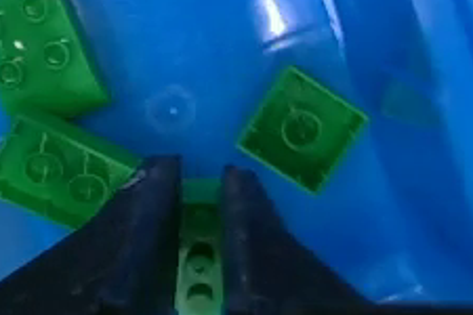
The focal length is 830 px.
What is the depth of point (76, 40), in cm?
26.2
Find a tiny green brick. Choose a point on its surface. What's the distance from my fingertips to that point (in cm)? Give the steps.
Where the fingertips would meet: pixel (195, 182), depth ≈ 14.9 cm
Tiny green brick: pixel (301, 129), depth ≈ 26.9 cm
Ahead = object depth - fingertip depth = 26.9 - 14.9 = 12.0 cm
Right of the fingertips ≈ 3.0 cm
Down from the fingertips ≈ -0.4 cm
Distance = sqrt(ahead^2 + right^2 + down^2) = sqrt(12.0^2 + 3.0^2 + (-0.4)^2) = 12.4 cm
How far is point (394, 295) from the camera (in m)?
0.294
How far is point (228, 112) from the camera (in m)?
0.284
